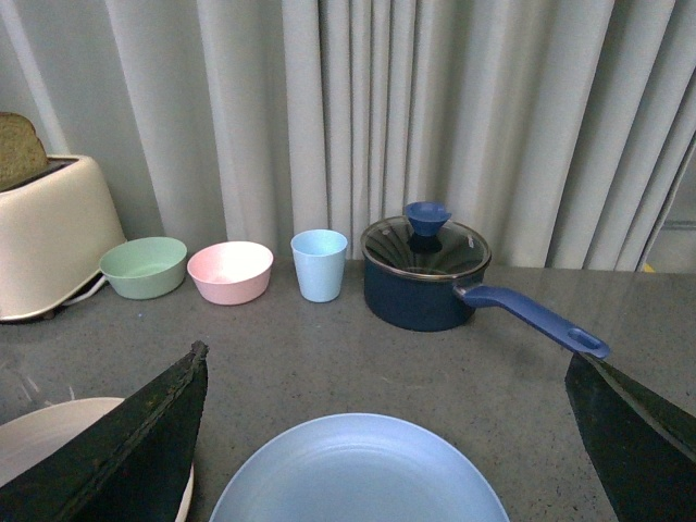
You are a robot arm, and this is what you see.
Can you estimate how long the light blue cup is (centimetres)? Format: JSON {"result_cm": 10.6}
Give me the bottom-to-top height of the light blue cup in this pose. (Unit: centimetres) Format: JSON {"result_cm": 8.2}
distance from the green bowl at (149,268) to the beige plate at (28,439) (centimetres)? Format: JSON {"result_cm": 32.6}
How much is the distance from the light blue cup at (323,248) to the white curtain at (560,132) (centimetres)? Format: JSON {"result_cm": 36.2}
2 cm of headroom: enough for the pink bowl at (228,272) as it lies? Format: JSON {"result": false}
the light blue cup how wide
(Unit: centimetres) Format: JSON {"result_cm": 6.5}
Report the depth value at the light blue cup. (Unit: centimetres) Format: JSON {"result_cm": 63.3}
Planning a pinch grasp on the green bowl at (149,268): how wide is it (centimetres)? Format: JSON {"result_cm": 11.4}
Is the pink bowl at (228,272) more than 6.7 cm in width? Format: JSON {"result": true}
